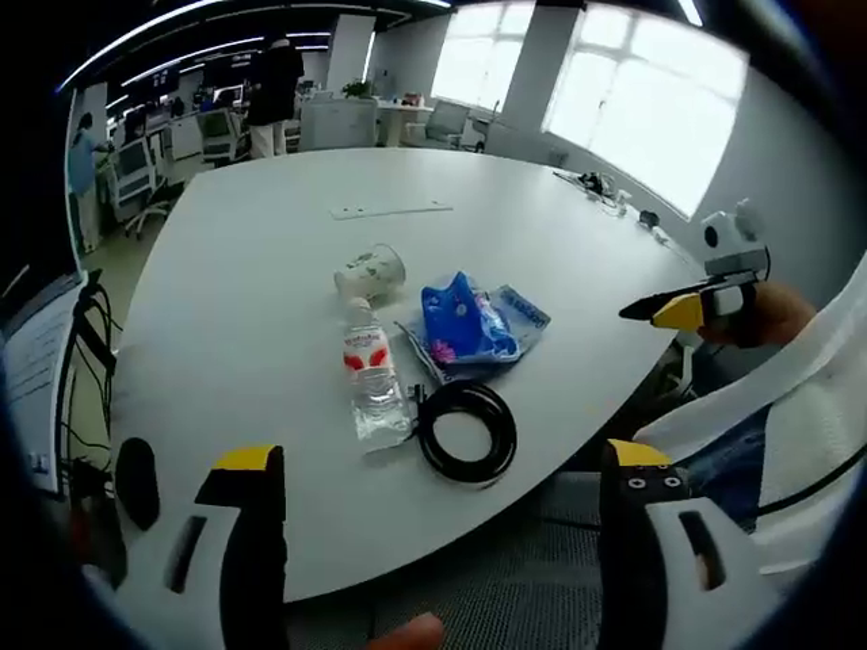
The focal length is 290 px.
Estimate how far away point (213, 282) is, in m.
0.350
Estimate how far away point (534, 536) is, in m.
0.211
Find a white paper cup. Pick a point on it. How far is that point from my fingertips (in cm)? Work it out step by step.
Where the fingertips would meet: at (437, 432), depth: about 12.4 cm
White paper cup: at (374, 274), depth: about 36.3 cm
Forward = object depth - fingertip depth = 36.3 - 12.4 = 23.9 cm
Right of the fingertips: about -8.7 cm
Down from the fingertips: about -11.3 cm
Distance = sqrt(forward^2 + right^2 + down^2) = sqrt(23.9^2 + (-8.7)^2 + (-11.3)^2) = 27.8 cm
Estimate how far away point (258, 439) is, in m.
0.230
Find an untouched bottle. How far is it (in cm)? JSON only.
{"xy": [384, 423], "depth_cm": 25.0}
